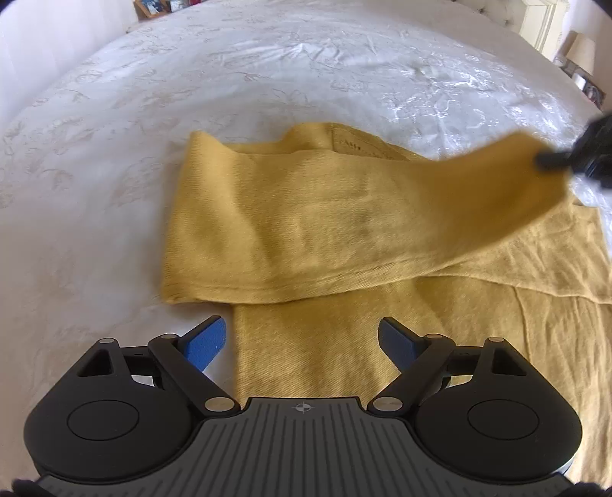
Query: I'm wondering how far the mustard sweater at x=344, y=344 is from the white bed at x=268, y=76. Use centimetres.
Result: Around 33.5 centimetres.
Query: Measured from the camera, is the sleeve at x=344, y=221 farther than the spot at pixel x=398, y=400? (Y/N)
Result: Y.
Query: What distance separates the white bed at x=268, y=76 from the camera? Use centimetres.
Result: Around 31.7 centimetres.
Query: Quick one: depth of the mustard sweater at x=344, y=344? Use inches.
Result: Around 6.0 inches.
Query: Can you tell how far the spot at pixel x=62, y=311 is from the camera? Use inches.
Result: Around 5.8 inches.
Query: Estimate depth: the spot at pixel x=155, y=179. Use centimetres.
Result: Around 20.8 centimetres.
